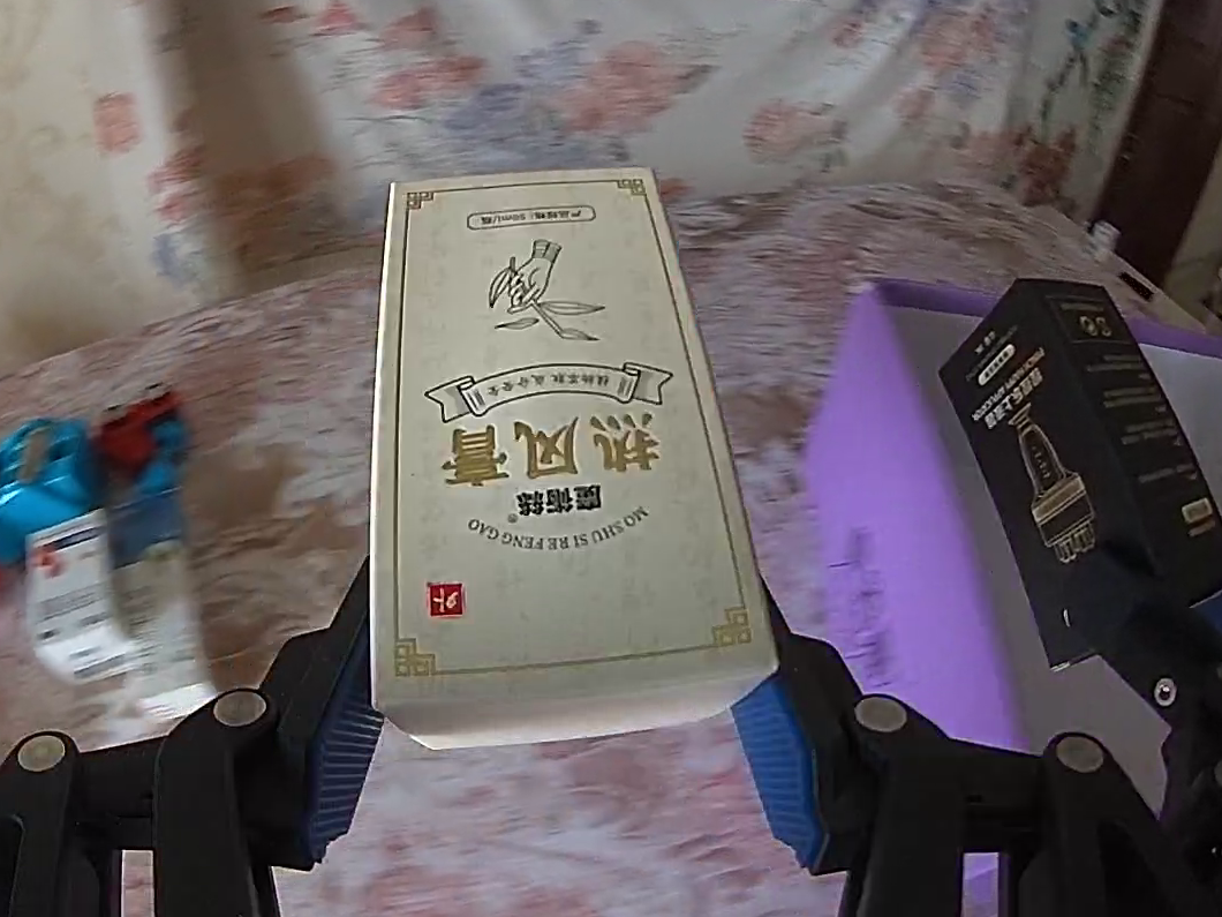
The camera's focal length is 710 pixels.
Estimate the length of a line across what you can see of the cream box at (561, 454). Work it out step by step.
Actual size ~ 5.0 cm
Edges: (372, 470), (726, 441)
Apparent size = sqrt((726 - 372)**2 + (470 - 441)**2) = 355 px
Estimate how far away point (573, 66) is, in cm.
66.5
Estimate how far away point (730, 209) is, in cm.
57.3
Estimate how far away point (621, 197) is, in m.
0.127
